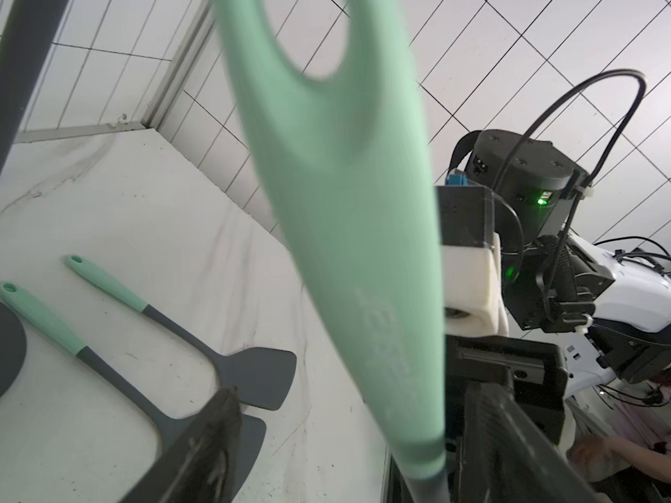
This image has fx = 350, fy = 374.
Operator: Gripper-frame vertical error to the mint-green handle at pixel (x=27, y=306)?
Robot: down: 16.2 centimetres
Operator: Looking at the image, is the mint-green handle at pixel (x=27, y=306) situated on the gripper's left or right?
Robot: left
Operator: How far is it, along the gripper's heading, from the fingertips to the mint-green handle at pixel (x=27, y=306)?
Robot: about 21.2 centimetres
